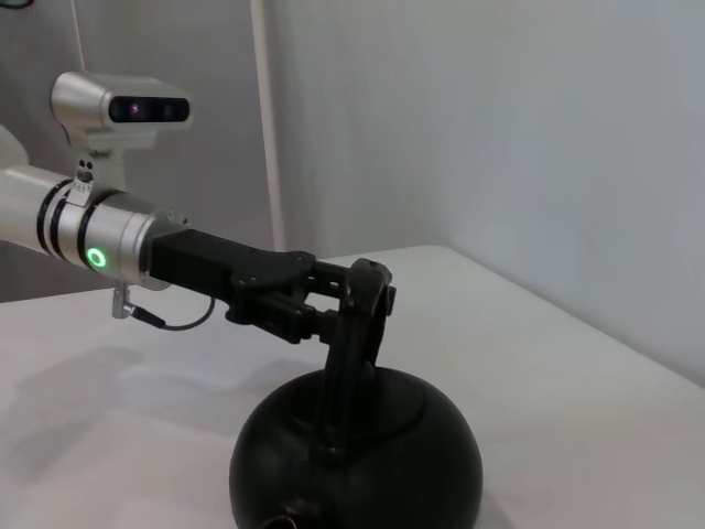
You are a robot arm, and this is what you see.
**How much farther from the camera is the surface at (574, 74) than the handle at (350, 357)?
[A] 255 mm [B] 150 mm [C] 88 mm [D] 433 mm**
A

**quick q: the teapot at (355, 452) under 200 mm from the cam?
[A] Yes [B] No**
B

**Which object lies further away from the lens, the surface at (540, 46) or the surface at (490, 453)?
[A] the surface at (540, 46) [B] the surface at (490, 453)**
A

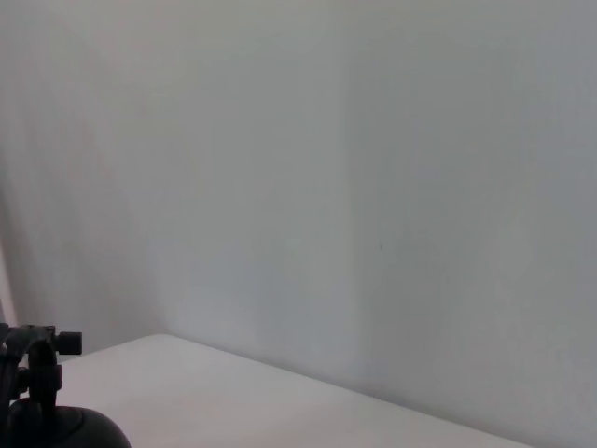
**How much farther from the camera is the plain grey wall at (373, 187) than the surface at (499, 223)?
[A] 39 mm [B] 76 mm [C] 147 mm**
B

**quick q: the surface at (384, 261) under 400 mm from the cam?
[A] No [B] Yes**
A

**Which object lies further away from the lens, the surface at (111, 321) or the surface at (94, 71)?
[A] the surface at (94, 71) [B] the surface at (111, 321)**
B

